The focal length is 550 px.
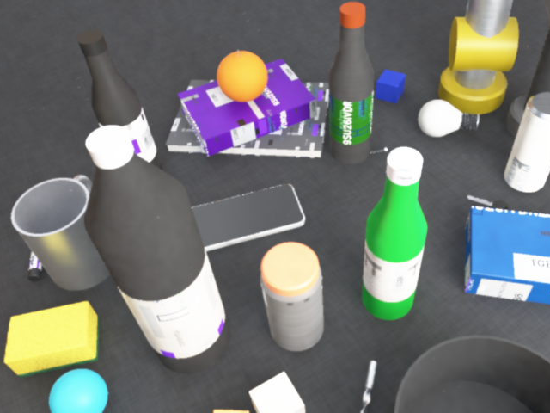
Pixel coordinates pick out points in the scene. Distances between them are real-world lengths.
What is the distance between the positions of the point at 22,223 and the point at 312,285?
1.194 ft

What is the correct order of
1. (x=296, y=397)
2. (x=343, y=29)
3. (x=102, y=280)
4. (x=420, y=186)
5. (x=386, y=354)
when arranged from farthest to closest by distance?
(x=420, y=186)
(x=102, y=280)
(x=343, y=29)
(x=386, y=354)
(x=296, y=397)

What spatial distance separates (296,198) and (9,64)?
2.173 feet

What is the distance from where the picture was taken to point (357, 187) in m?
0.77

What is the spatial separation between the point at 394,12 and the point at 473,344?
0.75 metres

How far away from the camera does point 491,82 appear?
0.83 metres

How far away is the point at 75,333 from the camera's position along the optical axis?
61.1 centimetres

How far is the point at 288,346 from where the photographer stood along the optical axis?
60.4 cm

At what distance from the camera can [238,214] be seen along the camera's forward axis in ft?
2.44

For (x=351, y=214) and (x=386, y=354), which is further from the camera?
(x=351, y=214)

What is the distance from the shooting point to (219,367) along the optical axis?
0.61 m

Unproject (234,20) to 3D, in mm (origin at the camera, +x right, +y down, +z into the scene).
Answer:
(-81, -371, 1090)

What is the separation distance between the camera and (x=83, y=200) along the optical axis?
27.16 inches

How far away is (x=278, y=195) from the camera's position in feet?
2.50

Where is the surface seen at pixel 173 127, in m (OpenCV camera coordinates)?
(-0.161, -0.124, 0.866)

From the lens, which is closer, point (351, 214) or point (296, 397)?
point (296, 397)

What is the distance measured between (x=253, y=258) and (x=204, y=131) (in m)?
0.22
